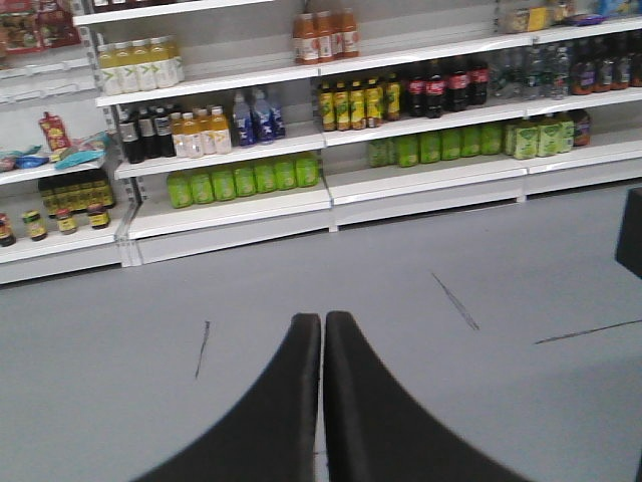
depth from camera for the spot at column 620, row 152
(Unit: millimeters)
2274 millimeters
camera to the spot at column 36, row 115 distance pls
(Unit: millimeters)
2269 millimeters
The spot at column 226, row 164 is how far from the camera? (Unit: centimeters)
227.3 centimeters
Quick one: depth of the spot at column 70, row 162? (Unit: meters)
2.027 meters
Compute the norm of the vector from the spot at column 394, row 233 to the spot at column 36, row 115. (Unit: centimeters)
169.7 centimeters
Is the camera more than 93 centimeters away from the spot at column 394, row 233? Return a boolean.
true
